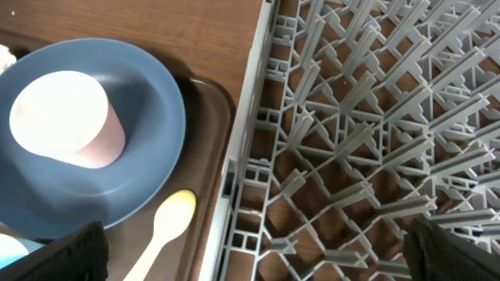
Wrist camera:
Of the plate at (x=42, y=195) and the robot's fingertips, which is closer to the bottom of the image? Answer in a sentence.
The robot's fingertips are nearer the bottom of the image than the plate at (x=42, y=195).
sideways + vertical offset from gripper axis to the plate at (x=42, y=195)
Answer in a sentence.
It's 209 mm left and 110 mm down in the gripper's frame.
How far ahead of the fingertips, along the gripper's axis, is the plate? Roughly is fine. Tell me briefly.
The plate: 177 mm.
